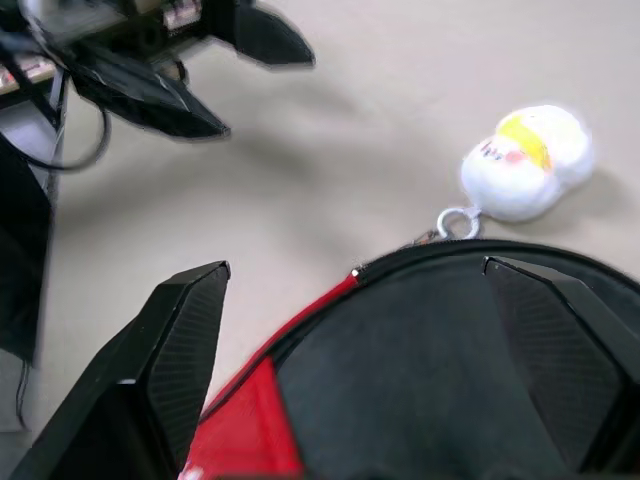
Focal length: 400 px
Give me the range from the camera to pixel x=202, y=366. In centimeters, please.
8.1cm
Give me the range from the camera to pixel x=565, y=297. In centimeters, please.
7.2cm
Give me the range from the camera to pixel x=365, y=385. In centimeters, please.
16.9cm
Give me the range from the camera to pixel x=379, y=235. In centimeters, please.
22.8cm
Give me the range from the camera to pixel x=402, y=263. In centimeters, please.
19.5cm
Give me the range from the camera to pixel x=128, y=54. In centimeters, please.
18.8cm
